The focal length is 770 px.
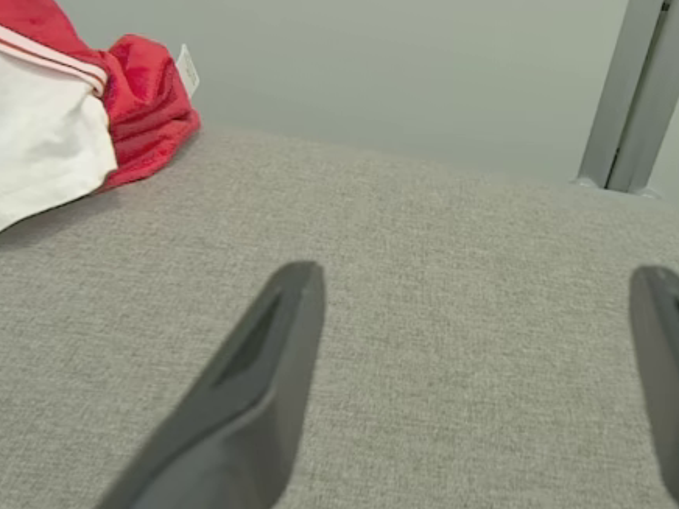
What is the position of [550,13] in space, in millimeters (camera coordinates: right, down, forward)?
(196, -226, 685)

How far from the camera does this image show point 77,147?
1.166ft

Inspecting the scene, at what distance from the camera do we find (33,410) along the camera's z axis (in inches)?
10.17

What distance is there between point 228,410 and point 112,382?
0.200m

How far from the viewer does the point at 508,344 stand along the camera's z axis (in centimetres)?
30.1

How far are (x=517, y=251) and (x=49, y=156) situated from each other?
21.5 cm

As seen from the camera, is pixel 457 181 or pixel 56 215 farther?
pixel 457 181

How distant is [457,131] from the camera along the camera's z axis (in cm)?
76.1

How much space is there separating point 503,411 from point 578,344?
56mm

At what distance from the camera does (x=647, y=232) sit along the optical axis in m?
0.405

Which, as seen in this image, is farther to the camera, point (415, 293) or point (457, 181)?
point (457, 181)

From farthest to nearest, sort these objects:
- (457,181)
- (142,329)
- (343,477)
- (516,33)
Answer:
(516,33)
(457,181)
(142,329)
(343,477)

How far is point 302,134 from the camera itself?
78.6cm

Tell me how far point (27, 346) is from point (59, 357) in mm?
13

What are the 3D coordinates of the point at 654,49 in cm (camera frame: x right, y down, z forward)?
(30.4, -20.0, 69.6)

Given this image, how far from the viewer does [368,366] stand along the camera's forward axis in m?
0.284

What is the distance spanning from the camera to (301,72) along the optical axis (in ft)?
2.473

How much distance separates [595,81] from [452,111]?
0.143m

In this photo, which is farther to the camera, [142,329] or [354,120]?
[354,120]

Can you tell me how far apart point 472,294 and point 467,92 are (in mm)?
453

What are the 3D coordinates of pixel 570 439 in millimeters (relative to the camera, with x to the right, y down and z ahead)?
(81, 65, 260)

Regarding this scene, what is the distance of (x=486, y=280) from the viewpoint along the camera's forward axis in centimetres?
33.9

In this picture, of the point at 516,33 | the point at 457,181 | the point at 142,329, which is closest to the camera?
the point at 142,329
